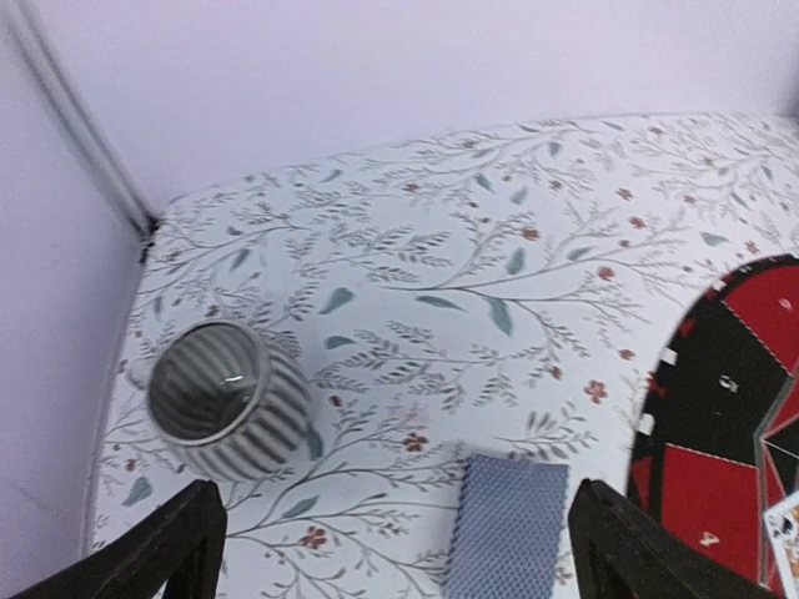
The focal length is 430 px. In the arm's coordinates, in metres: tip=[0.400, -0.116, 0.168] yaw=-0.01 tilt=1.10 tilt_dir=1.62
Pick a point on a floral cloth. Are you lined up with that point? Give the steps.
Floral cloth: pixel (481, 290)
Where the gripper would land if lowered vertically: (433, 546)
Offset right in the picture ≈ 0.045 m
Offset up in the picture ≈ 0.184 m
Picture right, in the arm's axes = (cos(yaw), sin(yaw)) = (cos(-0.01), sin(-0.01)) = (1.000, -0.010)
Picture up, in the arm's axes = (-sin(yaw), cos(yaw)) = (0.010, 1.000)
Move = offset right × picture right + offset up × picture up = 0.045 × (1.000, -0.010) + 0.184 × (0.010, 1.000) = (0.047, 0.184) m
New position = tip + move = (0.400, -0.116) + (0.047, 0.184) = (0.447, 0.068) m
Length of the move = √(0.047² + 0.184²) = 0.190 m
Lined up (within 0.02 m)? 0.190 ≥ 0.02, so no
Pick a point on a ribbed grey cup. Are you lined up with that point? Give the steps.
Ribbed grey cup: pixel (229, 399)
Where the gripper would land if lowered vertically: (433, 546)
Offset right in the picture ≈ -0.138 m
Offset up in the picture ≈ 0.094 m
Picture right, in the arm's axes = (cos(yaw), sin(yaw)) = (cos(-0.01), sin(-0.01)) = (1.000, -0.010)
Picture up, in the arm's axes = (-sin(yaw), cos(yaw)) = (0.010, 1.000)
Move = offset right × picture right + offset up × picture up = -0.138 × (1.000, -0.010) + 0.094 × (0.010, 1.000) = (-0.137, 0.095) m
New position = tip + move = (0.400, -0.116) + (-0.137, 0.095) = (0.263, -0.021) m
Length of the move = √((-0.137)² + 0.095²) = 0.167 m
Lined up (within 0.02 m)? 0.167 ≥ 0.02, so no
